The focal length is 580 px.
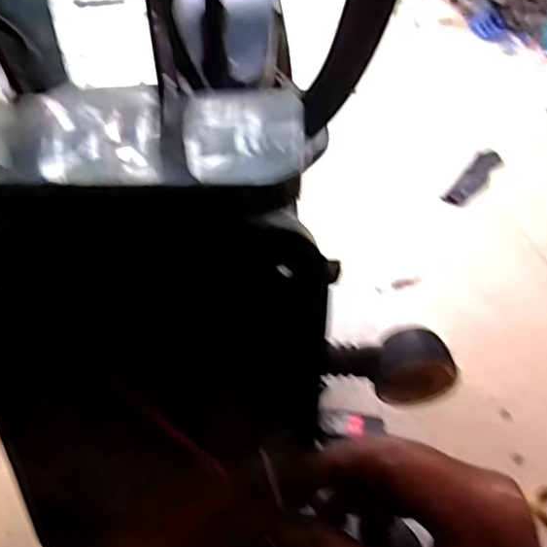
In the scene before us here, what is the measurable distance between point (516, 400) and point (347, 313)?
36.2 cm

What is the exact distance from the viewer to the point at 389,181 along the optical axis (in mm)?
1637

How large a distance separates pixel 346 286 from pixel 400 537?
1.12 meters

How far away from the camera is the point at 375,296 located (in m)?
1.31

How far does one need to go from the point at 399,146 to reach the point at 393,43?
0.43 meters

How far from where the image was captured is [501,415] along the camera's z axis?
108.6cm

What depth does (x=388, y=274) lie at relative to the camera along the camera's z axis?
134.8cm

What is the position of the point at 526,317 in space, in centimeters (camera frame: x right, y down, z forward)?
(48.6, 10.0, 123.9)

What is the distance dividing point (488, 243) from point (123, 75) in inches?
34.27

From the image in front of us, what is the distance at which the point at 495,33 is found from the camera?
82.04 inches

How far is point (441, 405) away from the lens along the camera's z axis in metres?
1.09

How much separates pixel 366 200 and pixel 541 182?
39.7 centimetres

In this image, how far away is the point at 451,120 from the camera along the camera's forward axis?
1.89 m

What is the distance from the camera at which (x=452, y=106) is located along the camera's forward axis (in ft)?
6.35

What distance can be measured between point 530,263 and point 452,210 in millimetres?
215

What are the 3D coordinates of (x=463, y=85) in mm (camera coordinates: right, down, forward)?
(547, -536, 1978)

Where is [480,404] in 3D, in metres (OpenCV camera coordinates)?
(0.367, 0.247, 1.100)

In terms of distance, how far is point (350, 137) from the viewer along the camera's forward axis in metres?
1.87
